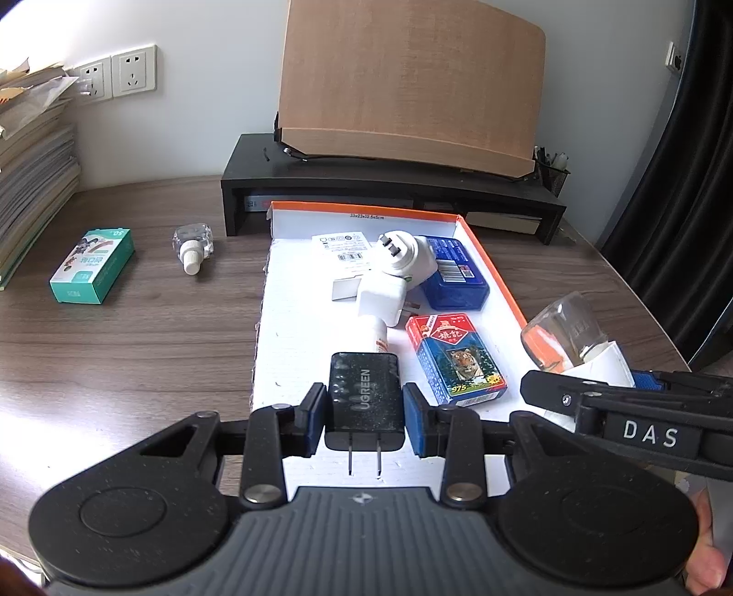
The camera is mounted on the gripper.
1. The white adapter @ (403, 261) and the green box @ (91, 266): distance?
0.324 m
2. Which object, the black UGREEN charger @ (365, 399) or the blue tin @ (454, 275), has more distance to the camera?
the blue tin
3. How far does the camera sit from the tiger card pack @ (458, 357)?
0.277 m
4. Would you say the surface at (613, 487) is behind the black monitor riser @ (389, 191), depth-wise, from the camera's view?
nope
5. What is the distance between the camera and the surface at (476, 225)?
0.498 m
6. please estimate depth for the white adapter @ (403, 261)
0.290 m
